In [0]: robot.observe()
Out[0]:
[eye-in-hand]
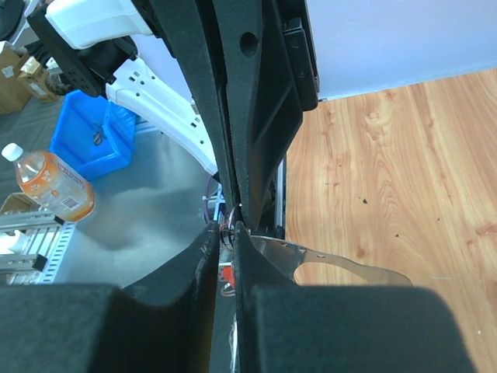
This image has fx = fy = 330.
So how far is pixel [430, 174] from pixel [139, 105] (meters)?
0.453 m
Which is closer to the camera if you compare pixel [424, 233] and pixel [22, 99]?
Pixel [424, 233]
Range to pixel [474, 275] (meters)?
0.434 m
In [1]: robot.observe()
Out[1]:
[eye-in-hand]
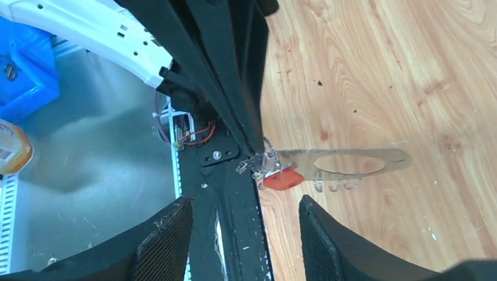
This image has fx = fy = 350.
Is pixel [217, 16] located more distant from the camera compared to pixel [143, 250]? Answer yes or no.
Yes
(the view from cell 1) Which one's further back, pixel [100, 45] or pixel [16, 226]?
Pixel [16, 226]
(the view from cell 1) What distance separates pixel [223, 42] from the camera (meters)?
0.156 m
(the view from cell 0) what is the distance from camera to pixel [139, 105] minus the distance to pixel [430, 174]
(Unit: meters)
-0.083 m
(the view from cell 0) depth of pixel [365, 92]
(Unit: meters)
0.680 m
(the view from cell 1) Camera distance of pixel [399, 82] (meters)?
0.506 m
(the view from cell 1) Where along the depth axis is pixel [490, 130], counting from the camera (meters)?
0.441 m
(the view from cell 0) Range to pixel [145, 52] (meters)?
0.701 m
